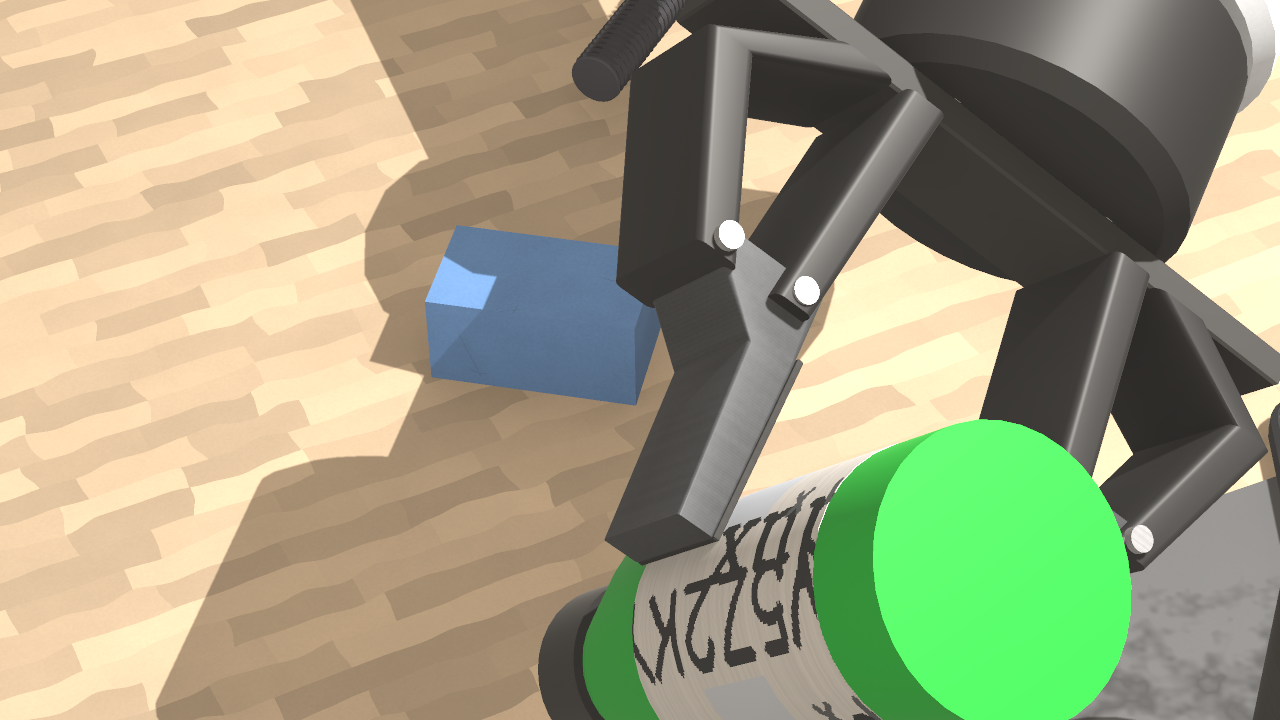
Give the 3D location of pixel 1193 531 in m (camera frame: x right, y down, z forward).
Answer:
(0.136, 0.042, 0.684)

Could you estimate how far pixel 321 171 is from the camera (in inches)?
31.38

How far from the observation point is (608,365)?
71.5 centimetres

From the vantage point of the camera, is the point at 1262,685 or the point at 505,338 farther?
the point at 505,338

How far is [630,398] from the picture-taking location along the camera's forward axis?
721 mm

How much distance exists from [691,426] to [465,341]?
0.30 metres

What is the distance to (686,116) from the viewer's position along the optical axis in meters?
0.43

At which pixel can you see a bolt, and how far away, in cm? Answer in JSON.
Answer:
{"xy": [623, 46], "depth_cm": 80.4}

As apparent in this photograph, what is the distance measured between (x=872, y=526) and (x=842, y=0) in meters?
0.50

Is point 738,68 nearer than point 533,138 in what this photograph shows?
Yes

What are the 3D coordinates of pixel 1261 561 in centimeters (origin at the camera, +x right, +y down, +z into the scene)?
(15.1, 4.9, 67.6)

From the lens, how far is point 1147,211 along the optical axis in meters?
0.46

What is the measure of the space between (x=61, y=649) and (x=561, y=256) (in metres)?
0.17

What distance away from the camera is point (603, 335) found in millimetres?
708

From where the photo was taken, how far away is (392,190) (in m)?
0.79

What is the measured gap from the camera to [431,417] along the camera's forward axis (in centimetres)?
72.0

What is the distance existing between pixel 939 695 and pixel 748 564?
41 mm

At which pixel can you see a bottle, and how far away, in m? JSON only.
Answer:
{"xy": [868, 597], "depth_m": 0.370}

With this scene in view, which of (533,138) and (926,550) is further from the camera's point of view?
(533,138)
